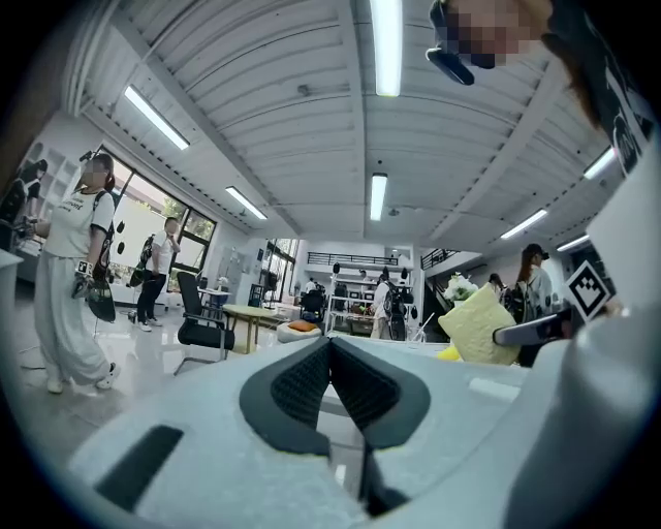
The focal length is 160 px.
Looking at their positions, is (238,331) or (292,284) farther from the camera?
(292,284)

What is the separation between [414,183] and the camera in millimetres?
2253

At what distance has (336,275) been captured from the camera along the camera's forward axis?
3.65m

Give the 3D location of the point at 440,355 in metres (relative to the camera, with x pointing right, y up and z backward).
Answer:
(0.399, -0.346, -0.446)

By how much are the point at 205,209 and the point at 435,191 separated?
5322mm

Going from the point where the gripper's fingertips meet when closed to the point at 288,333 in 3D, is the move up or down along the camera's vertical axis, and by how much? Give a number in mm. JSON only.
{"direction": "down", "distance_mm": 1333}

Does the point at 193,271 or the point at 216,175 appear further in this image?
the point at 193,271

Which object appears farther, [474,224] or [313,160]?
[474,224]

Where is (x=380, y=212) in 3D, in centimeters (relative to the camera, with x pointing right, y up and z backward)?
(88.6, 86.2, -262.4)

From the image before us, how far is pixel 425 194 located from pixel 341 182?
1530mm

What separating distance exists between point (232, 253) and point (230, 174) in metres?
2.31

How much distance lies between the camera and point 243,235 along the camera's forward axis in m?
4.69

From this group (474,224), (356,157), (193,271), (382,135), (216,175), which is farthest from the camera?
(193,271)

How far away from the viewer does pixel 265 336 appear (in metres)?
3.00

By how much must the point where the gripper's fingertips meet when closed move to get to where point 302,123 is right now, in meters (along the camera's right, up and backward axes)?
(-0.355, 1.737, -1.417)

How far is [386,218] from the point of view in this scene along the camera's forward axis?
137.06 inches

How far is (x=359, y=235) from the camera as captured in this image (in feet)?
14.25

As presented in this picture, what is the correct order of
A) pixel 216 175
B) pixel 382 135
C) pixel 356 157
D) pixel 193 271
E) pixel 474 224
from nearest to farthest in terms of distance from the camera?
1. pixel 382 135
2. pixel 356 157
3. pixel 216 175
4. pixel 474 224
5. pixel 193 271

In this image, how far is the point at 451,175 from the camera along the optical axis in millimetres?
1866

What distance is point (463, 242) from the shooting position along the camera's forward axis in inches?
143.41

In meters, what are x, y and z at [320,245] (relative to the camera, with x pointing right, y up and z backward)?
(-0.333, 0.529, -5.243)

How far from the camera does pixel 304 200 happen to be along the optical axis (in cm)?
321.6

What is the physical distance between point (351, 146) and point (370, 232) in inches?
110.03

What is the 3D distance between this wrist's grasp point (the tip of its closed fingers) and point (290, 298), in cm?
498.8

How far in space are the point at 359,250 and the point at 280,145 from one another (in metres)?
3.69

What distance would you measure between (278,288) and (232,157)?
12.578ft

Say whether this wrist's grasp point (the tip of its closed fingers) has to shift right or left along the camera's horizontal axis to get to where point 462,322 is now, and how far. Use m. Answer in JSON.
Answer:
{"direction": "right", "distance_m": 0.216}
